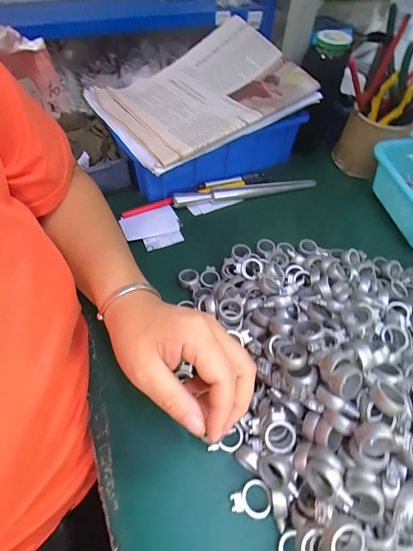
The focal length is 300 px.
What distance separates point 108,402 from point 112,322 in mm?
118

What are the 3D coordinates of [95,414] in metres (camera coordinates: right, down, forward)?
(-0.108, 0.134, 0.288)

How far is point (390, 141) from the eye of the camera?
18.27 inches

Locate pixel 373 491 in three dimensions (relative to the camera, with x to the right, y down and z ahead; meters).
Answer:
(0.115, 0.149, 0.205)

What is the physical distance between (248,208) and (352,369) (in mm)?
314

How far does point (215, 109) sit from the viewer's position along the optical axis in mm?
438

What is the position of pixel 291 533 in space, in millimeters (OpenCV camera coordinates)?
(67, 203, 235)

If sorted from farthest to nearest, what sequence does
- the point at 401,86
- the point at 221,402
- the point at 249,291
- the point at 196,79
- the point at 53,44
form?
1. the point at 53,44
2. the point at 196,79
3. the point at 401,86
4. the point at 249,291
5. the point at 221,402

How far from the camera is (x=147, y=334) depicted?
201 millimetres

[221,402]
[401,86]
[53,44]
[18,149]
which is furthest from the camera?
[53,44]

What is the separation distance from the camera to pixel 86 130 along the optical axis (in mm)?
480

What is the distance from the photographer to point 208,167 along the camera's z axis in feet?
1.509

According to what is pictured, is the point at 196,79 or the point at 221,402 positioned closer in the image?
the point at 221,402

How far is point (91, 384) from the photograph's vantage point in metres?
0.301

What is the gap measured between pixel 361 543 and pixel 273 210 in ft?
1.349

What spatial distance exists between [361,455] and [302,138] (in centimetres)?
47.5

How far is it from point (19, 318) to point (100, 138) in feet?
1.207

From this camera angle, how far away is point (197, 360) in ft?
0.626

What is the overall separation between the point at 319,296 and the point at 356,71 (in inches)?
22.34

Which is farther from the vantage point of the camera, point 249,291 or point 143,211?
point 143,211

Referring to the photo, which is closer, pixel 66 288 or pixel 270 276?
pixel 66 288

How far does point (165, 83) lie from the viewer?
0.482 meters

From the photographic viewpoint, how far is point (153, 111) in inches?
17.39
